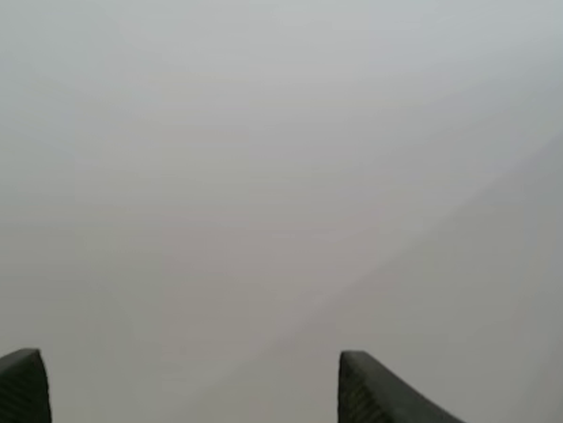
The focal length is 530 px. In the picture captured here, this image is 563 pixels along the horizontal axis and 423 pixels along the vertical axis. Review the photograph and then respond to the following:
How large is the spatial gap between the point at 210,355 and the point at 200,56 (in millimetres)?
235

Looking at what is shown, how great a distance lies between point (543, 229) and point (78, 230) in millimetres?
375

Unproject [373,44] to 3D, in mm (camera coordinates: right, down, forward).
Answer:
(69, -126, 405)

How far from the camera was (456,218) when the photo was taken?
1.422ft

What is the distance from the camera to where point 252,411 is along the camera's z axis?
1.432 feet

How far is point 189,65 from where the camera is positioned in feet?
1.283

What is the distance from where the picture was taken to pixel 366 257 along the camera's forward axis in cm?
42.9

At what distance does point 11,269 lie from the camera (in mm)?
398

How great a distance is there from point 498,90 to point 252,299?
0.833 ft

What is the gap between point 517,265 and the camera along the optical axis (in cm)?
44.6

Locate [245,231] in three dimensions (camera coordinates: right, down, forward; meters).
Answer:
(-0.029, 0.016, 0.414)

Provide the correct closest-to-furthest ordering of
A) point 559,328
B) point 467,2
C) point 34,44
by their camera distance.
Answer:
1. point 34,44
2. point 467,2
3. point 559,328

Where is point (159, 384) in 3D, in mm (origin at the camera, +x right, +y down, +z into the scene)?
(-100, 142, 424)

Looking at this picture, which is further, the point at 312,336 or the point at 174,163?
the point at 312,336

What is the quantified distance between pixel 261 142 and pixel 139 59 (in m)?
0.109

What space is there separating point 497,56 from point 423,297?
0.649ft

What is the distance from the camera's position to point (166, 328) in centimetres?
41.8

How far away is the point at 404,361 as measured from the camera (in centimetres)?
44.6

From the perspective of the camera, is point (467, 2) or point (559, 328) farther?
point (559, 328)

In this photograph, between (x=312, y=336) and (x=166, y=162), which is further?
(x=312, y=336)

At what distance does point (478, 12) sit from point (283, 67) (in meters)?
0.154

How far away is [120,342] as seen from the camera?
1.364 feet

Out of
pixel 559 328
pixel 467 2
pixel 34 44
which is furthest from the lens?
pixel 559 328
